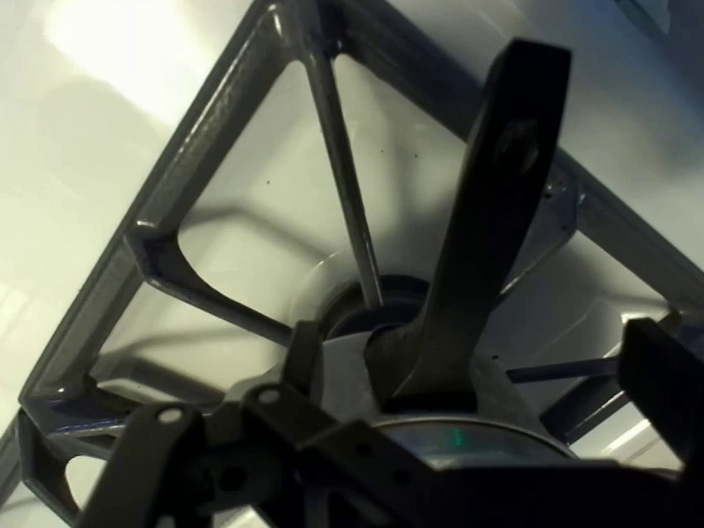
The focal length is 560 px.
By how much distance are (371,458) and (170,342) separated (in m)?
0.224

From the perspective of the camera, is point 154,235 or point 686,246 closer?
point 154,235

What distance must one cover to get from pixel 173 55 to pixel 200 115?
0.089ft

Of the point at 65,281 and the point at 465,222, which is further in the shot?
the point at 65,281

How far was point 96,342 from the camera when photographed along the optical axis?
0.246 meters

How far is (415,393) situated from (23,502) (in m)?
0.294

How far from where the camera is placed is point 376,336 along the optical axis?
0.197m

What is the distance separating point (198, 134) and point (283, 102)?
42 millimetres

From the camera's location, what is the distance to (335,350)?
0.682 feet

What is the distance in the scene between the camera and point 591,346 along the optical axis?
302 mm

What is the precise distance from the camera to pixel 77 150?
0.218 m

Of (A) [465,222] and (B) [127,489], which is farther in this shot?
(A) [465,222]

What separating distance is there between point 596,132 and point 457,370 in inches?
4.33

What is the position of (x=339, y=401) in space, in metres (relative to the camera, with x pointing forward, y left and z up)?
(0.183, 0.004, -0.045)

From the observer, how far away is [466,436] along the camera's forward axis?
0.562 ft

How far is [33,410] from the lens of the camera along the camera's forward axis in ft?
0.831

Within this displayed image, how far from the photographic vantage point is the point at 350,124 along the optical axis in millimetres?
228

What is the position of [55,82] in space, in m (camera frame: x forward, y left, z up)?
(0.203, 0.105, 0.065)

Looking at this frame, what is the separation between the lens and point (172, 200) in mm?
207

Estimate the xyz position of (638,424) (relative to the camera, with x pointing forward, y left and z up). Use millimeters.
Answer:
(310, -162, -91)

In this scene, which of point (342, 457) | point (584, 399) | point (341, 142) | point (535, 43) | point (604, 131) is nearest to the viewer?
point (342, 457)

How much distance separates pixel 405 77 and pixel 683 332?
18.6 cm

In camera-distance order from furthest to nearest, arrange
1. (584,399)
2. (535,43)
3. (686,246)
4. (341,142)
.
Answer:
(584,399)
(686,246)
(341,142)
(535,43)
